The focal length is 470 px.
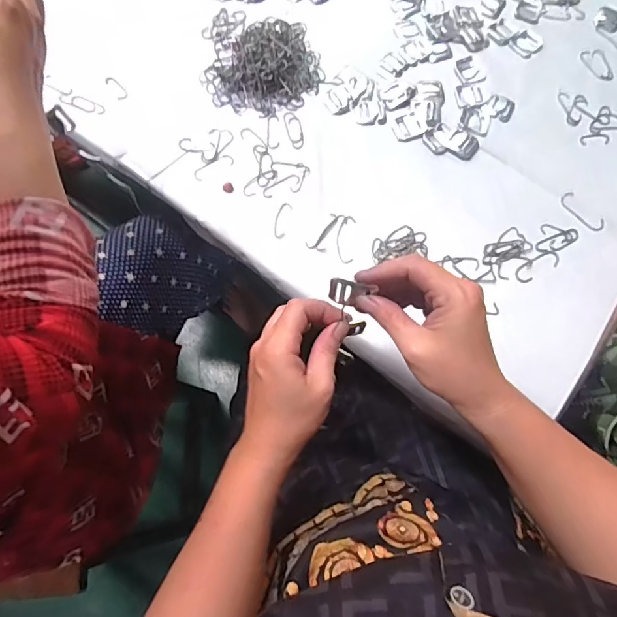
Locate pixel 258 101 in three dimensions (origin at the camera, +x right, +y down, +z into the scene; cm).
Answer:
(-5.6, -23.5, 52.9)

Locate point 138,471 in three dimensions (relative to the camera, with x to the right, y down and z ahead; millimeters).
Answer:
(-209, 202, 602)

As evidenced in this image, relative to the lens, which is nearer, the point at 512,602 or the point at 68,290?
the point at 512,602

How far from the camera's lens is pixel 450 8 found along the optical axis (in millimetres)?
568

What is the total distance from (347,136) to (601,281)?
0.306m

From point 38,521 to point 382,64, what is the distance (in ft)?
1.960

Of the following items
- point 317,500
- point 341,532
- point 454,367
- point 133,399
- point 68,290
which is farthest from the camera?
point 133,399

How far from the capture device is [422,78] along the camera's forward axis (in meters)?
0.540

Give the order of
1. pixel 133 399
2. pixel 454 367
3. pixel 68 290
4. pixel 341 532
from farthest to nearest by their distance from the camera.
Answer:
pixel 133 399 > pixel 341 532 > pixel 68 290 > pixel 454 367

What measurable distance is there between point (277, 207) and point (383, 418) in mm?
274

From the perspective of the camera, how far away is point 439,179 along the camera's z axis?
0.493 m

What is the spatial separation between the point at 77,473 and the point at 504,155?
1.842 ft

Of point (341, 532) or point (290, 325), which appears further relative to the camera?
point (341, 532)

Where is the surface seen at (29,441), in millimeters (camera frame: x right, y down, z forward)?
(-171, 81, 301)

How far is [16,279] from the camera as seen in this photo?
324 millimetres

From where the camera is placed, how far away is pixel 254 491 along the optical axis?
1.082ft

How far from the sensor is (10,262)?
32.7 centimetres

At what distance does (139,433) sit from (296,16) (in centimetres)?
54.7

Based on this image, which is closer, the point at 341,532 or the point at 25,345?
the point at 25,345

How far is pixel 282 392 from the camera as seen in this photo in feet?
1.077

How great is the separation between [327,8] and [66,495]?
626 mm

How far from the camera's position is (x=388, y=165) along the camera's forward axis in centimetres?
50.4

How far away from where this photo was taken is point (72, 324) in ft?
1.074
